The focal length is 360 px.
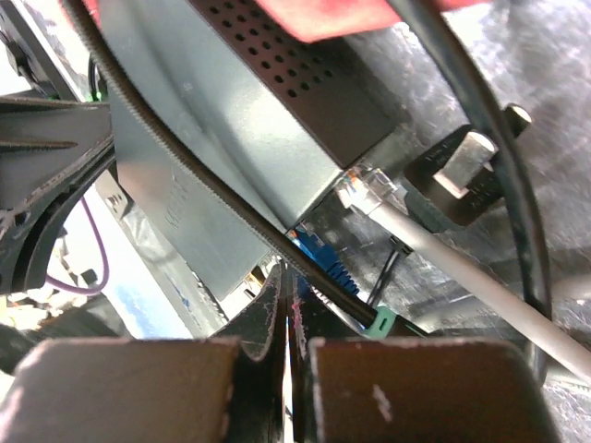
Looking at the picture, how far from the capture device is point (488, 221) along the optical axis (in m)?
0.104

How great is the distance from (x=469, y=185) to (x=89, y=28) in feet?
0.346

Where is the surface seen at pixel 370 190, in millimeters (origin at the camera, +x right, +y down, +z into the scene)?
(20, -8, 95)

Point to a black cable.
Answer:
(229, 197)

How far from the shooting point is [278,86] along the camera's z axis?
0.305ft

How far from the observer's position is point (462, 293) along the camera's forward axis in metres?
0.123

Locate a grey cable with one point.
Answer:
(369, 200)

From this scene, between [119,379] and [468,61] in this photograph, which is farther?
[468,61]

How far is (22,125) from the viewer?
19.1 centimetres

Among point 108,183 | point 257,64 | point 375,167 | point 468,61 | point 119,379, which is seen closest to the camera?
point 119,379

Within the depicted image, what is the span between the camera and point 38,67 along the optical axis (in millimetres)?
303

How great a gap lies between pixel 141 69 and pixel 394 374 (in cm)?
12.9

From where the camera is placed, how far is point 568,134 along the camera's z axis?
0.266 ft

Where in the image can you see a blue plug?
(319, 260)

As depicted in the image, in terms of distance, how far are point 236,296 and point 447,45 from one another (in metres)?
0.228

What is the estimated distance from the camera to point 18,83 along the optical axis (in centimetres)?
33.9

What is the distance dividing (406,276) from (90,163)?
0.574 ft

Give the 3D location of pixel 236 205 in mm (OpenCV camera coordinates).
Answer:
(-17, -5, 108)

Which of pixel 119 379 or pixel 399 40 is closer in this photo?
pixel 119 379

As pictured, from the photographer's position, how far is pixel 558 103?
8.0cm
